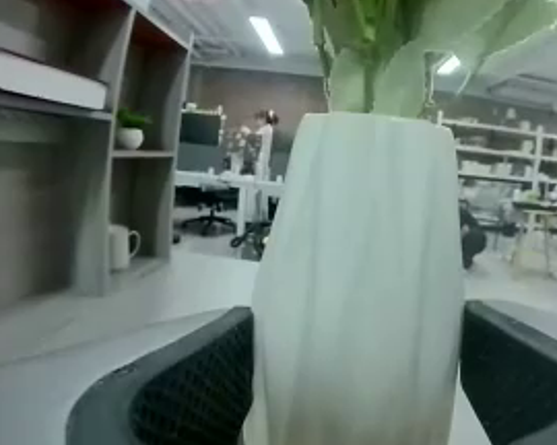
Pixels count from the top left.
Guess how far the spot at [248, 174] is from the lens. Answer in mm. Looks like 2855 millimetres.
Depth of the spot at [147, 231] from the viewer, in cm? I'd estimate 85.6 centimetres.
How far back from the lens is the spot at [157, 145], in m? The spot at [157, 145] sits about 0.802 metres away.
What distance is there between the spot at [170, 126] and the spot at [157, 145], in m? approx 0.059 metres
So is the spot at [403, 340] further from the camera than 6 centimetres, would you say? Yep.
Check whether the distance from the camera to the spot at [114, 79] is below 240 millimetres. Nope.
